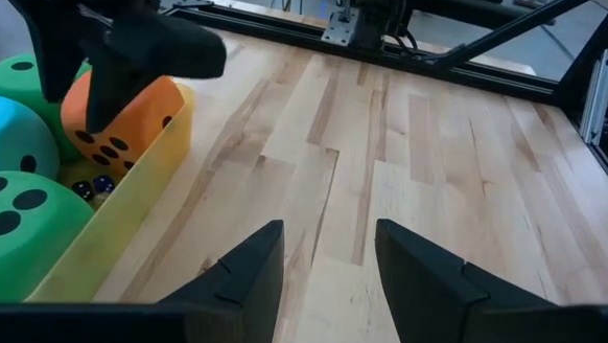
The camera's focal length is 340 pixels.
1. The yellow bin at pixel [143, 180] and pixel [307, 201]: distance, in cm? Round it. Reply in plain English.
Looks like 15 centimetres.
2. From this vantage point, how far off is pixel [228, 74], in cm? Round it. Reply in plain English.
Roughly 52 centimetres.
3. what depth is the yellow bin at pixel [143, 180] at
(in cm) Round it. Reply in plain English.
I'd say 28 centimetres.
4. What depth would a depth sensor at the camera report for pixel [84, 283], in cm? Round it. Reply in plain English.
22 centimetres.
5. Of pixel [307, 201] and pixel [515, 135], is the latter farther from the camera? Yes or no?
yes
